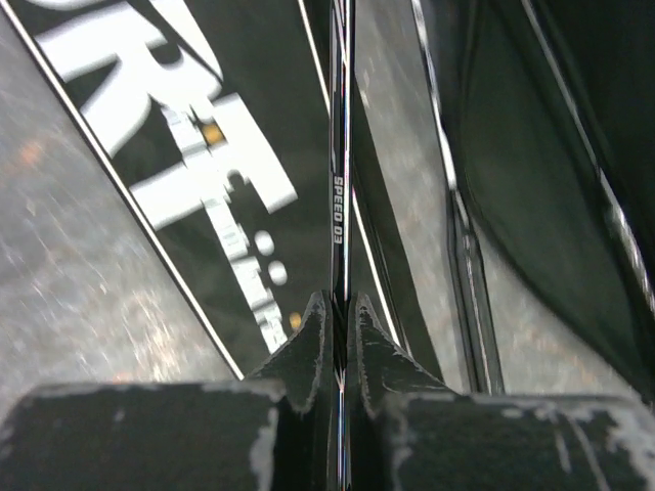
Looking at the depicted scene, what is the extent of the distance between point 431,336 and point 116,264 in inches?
9.74

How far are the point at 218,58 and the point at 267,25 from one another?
0.047m

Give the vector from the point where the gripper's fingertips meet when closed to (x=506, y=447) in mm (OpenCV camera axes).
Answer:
(7, -5, -119)

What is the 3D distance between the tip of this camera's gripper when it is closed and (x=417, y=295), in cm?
22.5

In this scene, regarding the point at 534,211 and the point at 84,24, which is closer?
the point at 84,24

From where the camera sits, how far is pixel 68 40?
305mm

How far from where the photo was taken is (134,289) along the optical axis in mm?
319

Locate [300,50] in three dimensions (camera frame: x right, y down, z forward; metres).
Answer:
(-0.020, -0.150, 0.340)

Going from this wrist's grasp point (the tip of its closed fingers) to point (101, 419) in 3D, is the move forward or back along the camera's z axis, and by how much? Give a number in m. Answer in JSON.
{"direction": "back", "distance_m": 0.117}

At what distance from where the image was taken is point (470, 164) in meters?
0.373

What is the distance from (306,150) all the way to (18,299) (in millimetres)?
222

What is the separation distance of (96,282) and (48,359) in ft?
0.193

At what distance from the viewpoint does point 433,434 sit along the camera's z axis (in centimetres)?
3.1

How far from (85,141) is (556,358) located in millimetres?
421

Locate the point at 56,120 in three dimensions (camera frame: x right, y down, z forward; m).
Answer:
(-0.187, -0.087, 0.314)

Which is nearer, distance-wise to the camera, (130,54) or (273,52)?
(130,54)

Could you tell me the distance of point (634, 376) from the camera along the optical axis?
0.399 meters

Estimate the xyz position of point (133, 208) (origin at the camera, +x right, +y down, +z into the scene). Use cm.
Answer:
(-13.3, -2.6, 30.9)

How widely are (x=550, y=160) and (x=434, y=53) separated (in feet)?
0.457

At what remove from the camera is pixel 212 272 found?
31.9 cm

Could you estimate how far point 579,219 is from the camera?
390mm

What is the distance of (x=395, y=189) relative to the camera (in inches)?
14.33

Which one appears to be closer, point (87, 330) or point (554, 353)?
point (87, 330)

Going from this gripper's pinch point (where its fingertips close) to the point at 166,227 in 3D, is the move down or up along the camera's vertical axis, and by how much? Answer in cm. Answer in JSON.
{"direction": "up", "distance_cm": 3.1}

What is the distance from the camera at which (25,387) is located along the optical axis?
302 millimetres
